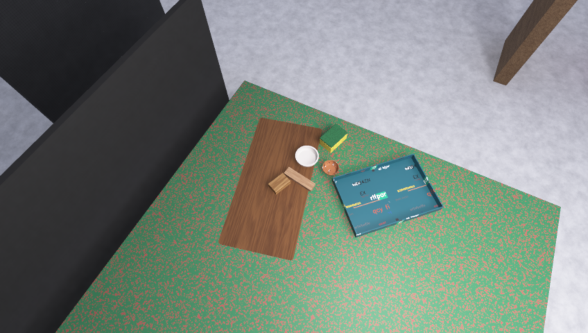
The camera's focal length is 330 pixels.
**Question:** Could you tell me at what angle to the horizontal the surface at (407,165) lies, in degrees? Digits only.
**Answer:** 0

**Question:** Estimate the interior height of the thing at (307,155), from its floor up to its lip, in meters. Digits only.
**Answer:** 0.016

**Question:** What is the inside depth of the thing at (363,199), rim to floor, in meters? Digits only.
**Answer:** 0.023

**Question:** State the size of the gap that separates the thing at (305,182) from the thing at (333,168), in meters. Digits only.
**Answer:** 0.050

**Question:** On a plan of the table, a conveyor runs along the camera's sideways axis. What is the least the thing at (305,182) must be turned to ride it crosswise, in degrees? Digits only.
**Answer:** 54

